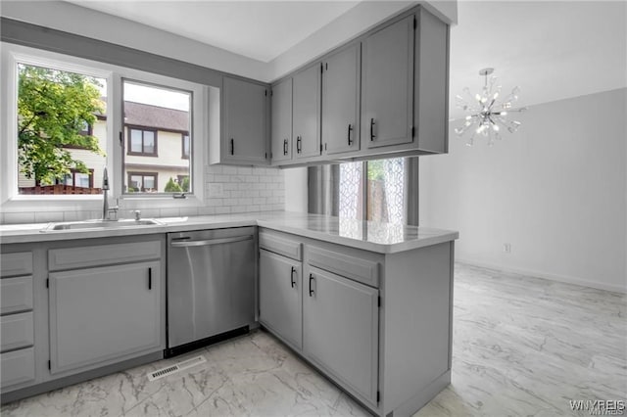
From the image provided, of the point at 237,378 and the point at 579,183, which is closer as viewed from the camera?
the point at 237,378

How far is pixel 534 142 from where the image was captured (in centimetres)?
439

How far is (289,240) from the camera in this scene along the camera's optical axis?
218cm

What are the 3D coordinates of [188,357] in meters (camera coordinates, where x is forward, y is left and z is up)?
(2.24, 0.89, -1.07)

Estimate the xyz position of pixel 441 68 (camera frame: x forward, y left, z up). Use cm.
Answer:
(203, -83, 91)

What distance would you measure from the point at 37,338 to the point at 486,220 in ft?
17.5

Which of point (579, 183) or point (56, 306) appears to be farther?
point (579, 183)

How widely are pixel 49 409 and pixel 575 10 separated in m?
4.22

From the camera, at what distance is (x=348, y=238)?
167 cm

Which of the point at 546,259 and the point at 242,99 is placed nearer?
the point at 242,99

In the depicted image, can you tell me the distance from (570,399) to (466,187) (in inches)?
148

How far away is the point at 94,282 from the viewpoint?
6.33 ft

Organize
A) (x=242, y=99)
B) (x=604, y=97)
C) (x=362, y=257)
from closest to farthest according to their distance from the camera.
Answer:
(x=362, y=257) → (x=242, y=99) → (x=604, y=97)

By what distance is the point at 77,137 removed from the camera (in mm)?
2473

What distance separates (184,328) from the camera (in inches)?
88.7

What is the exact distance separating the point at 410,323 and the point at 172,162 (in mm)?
2475

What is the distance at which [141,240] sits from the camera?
2.08 m

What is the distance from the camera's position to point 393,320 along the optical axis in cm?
156

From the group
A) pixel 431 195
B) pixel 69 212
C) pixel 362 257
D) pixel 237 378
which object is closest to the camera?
pixel 362 257

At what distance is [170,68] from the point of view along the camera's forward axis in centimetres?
263

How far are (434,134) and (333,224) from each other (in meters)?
0.89

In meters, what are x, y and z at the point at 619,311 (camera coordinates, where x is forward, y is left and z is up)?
(3.19, -3.10, -1.05)

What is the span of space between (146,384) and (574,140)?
17.4ft
